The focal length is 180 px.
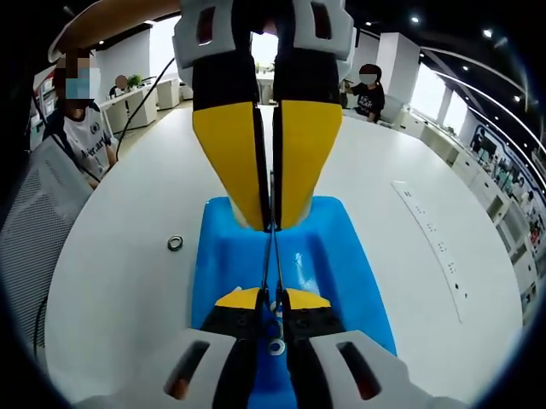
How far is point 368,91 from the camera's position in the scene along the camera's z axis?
1.458 metres

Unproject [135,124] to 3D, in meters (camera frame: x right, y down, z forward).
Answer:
(-2.545, -1.526, 2.284)

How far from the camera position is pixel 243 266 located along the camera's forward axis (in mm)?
161

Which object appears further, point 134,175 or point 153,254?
point 134,175

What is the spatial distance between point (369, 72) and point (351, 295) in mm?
2094

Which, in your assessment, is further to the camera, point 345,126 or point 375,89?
point 375,89

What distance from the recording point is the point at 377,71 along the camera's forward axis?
1.226m

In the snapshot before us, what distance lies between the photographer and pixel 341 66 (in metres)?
0.050

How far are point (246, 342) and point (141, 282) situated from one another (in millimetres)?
142

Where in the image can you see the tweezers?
(269, 256)

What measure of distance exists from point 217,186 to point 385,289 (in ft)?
0.806

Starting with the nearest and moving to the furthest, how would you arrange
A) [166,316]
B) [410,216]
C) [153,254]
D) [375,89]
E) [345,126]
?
1. [166,316]
2. [153,254]
3. [410,216]
4. [345,126]
5. [375,89]

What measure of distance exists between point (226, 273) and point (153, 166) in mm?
243

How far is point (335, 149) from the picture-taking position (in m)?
0.364

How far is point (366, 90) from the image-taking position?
147.1 cm

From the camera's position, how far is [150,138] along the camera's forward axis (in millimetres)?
350

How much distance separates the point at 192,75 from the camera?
0.049 metres

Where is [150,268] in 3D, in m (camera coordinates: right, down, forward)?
(-0.125, 0.061, 0.143)
